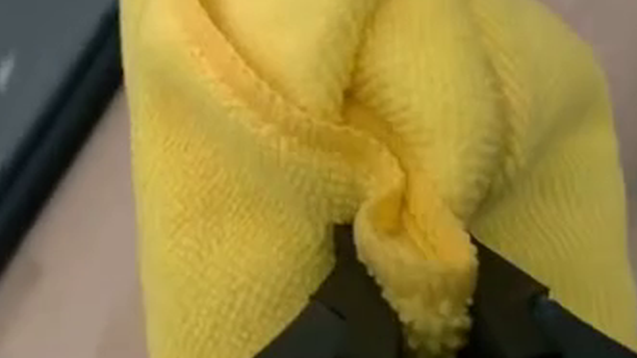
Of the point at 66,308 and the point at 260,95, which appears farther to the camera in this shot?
the point at 66,308

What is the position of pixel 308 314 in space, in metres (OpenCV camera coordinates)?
(-0.001, 0.015, 0.072)

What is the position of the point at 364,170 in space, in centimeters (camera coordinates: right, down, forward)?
(0.7, -0.1, 9.6)

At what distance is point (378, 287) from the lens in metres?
0.08

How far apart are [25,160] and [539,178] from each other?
0.27m

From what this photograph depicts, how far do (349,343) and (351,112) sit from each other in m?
0.05

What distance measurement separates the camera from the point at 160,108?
0.11 metres

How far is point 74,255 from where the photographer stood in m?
0.31

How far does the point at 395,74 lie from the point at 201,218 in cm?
4.1

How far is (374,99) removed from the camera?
0.327ft

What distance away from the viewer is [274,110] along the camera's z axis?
0.317ft

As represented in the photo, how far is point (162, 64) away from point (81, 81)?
0.23 metres

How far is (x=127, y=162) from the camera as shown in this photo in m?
0.32

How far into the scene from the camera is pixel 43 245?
314 mm

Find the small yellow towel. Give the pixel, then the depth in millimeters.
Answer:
(416, 283), 78 millimeters

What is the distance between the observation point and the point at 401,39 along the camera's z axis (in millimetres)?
98

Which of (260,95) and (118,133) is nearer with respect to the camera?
(260,95)

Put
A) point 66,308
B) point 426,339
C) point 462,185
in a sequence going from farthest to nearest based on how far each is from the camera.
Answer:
point 66,308
point 462,185
point 426,339
